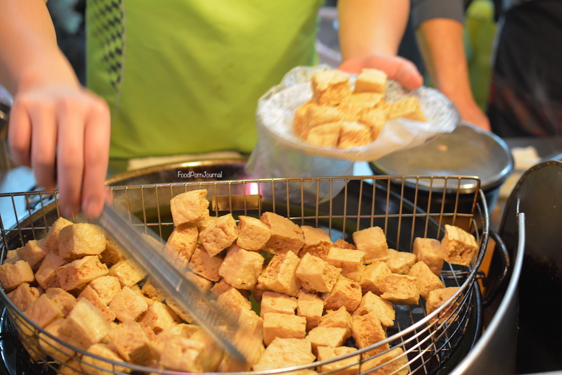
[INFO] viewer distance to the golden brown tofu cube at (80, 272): 41 centimeters
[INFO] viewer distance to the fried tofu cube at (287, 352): 38 centimeters
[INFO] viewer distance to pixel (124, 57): 60 centimeters
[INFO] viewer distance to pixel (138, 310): 40 centimeters
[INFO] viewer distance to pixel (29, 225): 46 centimeters
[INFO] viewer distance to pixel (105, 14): 58 centimeters
